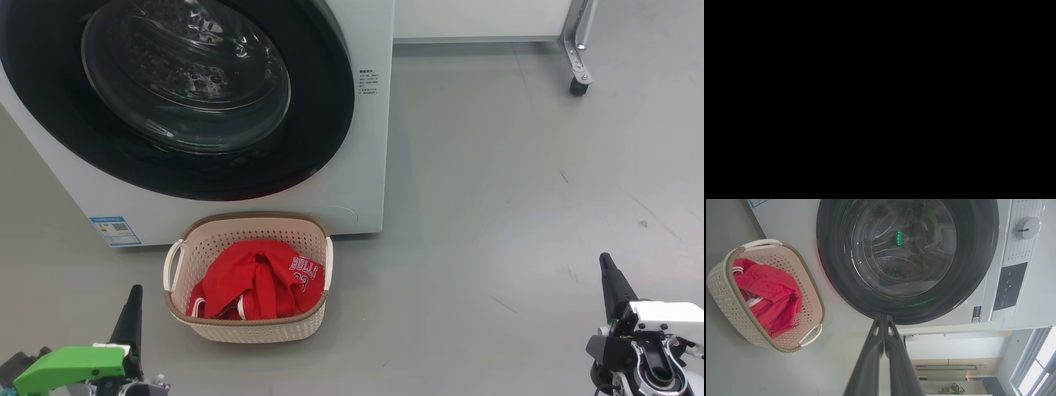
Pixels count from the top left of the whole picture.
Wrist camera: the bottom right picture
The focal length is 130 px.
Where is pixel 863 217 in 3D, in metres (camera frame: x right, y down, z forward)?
(-0.053, -0.246, 0.369)

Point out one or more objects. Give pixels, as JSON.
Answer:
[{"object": "washing machine door", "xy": [903, 253]}]

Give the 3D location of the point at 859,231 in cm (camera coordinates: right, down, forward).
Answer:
(-6.8, -21.6, 39.1)

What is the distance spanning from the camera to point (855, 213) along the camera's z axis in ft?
1.165

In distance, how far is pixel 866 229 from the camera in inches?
15.46

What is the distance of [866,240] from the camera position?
1.349 feet

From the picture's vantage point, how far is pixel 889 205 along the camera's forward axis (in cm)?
36.0

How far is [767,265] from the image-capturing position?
0.339 m

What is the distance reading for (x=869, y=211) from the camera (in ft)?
1.190

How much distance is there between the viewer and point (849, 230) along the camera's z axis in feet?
1.242

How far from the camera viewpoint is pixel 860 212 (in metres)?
0.356
